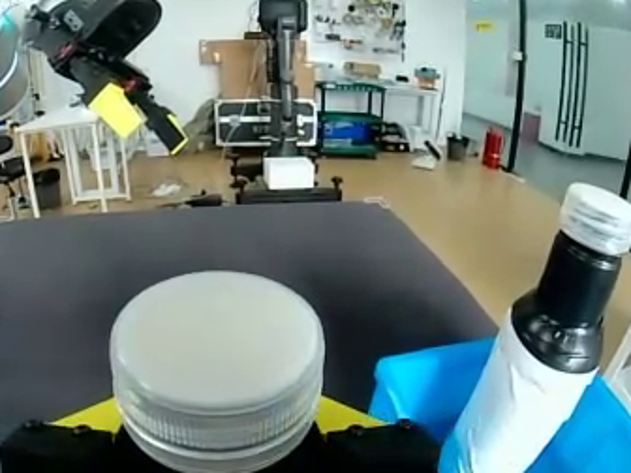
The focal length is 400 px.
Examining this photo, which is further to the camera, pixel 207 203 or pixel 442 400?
pixel 207 203

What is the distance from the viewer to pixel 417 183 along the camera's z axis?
3.360m

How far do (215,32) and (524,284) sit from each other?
11.844ft

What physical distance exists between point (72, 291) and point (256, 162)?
261.0 cm

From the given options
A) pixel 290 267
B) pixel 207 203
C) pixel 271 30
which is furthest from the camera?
pixel 207 203

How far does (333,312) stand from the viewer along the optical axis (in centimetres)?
39.9

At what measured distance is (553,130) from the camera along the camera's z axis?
10.916ft

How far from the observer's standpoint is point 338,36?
4.014m

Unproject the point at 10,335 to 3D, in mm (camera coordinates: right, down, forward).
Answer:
(-297, 98, 299)

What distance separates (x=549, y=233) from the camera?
263.1cm

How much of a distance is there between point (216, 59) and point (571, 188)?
13.140ft

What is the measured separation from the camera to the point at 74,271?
418mm

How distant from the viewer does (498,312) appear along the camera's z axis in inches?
69.40

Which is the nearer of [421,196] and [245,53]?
[421,196]

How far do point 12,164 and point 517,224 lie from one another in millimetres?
3591

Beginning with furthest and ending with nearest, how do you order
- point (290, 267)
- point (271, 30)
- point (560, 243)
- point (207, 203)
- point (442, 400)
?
point (207, 203) → point (271, 30) → point (290, 267) → point (442, 400) → point (560, 243)

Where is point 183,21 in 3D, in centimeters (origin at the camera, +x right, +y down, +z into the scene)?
(-126.1, -225.7, 351.9)

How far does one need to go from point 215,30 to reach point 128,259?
3943 mm

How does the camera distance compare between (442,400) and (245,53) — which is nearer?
(442,400)

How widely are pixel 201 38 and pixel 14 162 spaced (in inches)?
94.03

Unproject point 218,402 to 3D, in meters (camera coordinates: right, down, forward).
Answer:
(-0.017, 0.031, 0.067)

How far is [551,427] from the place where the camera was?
0.171m

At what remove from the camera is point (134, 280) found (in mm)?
417
